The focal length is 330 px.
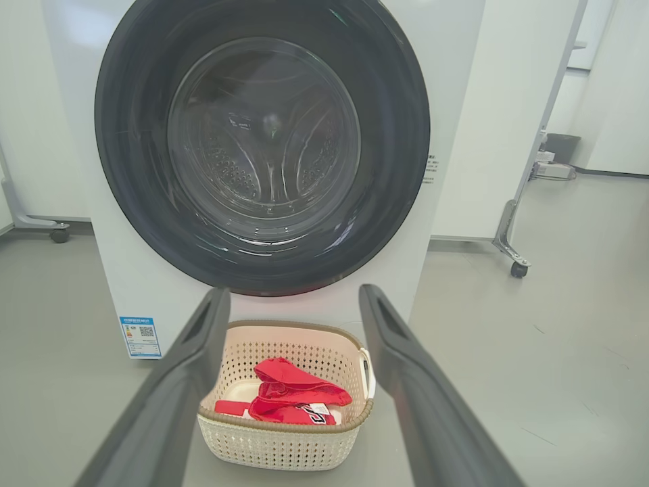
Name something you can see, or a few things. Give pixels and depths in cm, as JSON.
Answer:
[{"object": "basket", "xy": [281, 439], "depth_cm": 43.8}]

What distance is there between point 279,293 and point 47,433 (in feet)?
1.450

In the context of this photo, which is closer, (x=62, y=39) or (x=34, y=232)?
(x=62, y=39)

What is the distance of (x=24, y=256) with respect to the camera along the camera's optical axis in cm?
88.7

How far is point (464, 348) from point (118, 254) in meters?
0.890

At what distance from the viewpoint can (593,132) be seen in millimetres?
3152

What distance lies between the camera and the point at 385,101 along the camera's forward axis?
49.3 cm

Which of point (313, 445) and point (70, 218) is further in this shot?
point (70, 218)

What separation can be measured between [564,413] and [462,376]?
0.229 meters

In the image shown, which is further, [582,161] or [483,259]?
[582,161]

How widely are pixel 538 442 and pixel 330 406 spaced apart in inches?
19.21

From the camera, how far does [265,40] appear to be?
1.564 feet

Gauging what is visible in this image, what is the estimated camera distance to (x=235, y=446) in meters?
0.450

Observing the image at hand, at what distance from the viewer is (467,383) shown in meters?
0.819

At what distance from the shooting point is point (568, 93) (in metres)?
3.208

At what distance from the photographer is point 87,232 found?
3.561 ft

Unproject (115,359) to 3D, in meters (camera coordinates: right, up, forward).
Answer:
(-0.428, -0.239, 0.627)

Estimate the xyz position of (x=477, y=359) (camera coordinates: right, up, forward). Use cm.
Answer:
(40.9, -31.1, 90.6)
